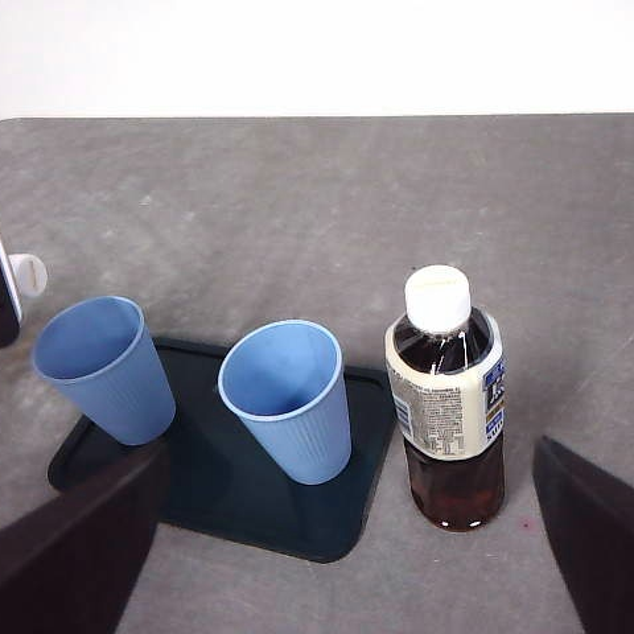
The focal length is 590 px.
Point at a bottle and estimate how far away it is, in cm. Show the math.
Position in the image: (447, 369)
Opposite edges: (394, 404), (503, 391)
Apparent span = sqrt((503 - 394)**2 + (404 - 391)**2) = 110 px
Real span ~ 5.8 cm
Distance = focal length * real span / apparent span = 590 * 5.8 / 110 = 31.1 cm
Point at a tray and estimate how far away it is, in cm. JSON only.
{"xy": [231, 494], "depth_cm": 45.0}
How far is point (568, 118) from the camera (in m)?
0.712
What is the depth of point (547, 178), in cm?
64.4
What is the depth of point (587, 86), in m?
0.695
